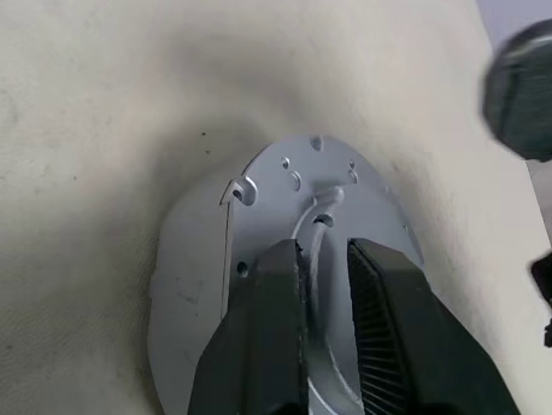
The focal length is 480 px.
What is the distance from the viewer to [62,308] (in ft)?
0.336

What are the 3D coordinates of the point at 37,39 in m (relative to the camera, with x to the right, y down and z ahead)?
(-0.058, -0.041, 0.115)

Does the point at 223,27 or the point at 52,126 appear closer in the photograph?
the point at 52,126

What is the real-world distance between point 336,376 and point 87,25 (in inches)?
4.28

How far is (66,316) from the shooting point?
0.337 ft

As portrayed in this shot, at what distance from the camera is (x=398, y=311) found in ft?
0.228

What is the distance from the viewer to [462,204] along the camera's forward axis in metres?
0.301

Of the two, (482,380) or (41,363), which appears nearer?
(482,380)

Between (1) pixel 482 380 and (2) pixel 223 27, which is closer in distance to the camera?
(1) pixel 482 380

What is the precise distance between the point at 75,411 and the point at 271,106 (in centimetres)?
12.2

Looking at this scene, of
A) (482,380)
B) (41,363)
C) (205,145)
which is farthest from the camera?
(205,145)

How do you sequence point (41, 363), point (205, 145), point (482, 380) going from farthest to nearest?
point (205, 145), point (41, 363), point (482, 380)

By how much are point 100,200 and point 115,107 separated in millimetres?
27

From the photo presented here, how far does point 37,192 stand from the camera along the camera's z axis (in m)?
0.105

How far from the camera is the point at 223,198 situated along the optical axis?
0.102 meters

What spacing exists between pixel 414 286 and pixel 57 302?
0.245 ft

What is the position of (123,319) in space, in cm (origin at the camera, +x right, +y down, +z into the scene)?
(-3.6, 2.7, 11.3)

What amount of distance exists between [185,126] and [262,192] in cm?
5.1

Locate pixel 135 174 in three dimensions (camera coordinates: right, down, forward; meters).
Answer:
(-0.038, -0.009, 0.127)

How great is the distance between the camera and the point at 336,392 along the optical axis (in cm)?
9.6

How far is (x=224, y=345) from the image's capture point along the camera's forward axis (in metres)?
0.067

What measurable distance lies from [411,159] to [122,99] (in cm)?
17.7

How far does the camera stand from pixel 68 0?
0.124 m
